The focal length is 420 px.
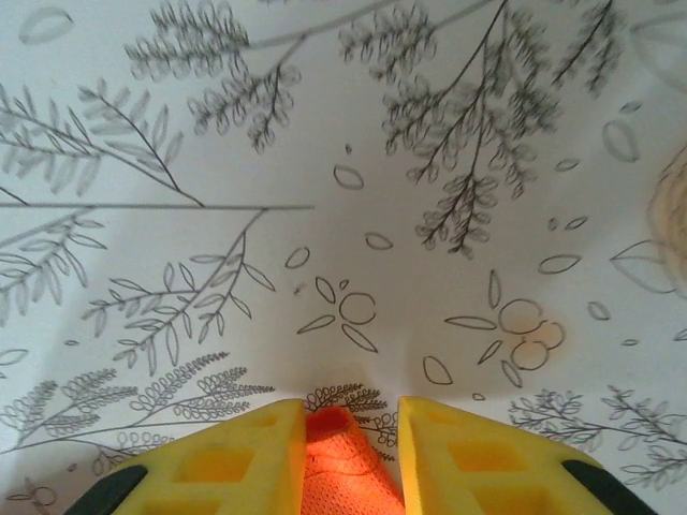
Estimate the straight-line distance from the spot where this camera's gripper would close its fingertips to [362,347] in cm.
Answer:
1.6

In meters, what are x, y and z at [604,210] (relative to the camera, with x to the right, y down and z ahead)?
(0.055, -0.010, 0.089)

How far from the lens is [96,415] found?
0.341ft

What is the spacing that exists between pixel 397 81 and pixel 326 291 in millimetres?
47

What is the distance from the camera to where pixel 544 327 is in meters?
0.10

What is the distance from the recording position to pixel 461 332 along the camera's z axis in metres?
0.10

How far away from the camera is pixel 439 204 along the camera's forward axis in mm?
90

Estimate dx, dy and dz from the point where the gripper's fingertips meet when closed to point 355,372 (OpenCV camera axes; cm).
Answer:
(0.1, -0.8, 0.6)

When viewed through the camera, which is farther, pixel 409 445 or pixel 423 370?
pixel 423 370

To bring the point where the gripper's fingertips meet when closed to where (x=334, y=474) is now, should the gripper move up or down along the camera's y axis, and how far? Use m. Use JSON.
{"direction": "down", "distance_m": 0.018}

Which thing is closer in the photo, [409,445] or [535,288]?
[409,445]

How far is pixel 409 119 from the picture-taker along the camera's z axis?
8.6 centimetres

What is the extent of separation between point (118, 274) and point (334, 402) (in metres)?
0.06

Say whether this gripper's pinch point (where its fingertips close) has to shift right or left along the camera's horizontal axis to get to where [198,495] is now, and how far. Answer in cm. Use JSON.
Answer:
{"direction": "left", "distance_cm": 2.2}

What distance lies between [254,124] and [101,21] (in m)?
0.04

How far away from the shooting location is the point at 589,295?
0.305ft

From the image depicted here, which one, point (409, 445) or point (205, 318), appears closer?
point (409, 445)

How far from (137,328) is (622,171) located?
113mm

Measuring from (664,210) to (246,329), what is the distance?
9.6 centimetres

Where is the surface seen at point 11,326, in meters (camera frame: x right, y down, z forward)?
(-0.080, 0.017, 0.099)

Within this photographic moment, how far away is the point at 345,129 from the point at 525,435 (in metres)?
0.07

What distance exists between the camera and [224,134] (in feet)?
0.29

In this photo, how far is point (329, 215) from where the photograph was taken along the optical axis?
9.1 centimetres

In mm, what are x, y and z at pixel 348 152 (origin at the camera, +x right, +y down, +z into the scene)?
(0, -22, 88)

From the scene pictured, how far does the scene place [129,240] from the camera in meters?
0.09
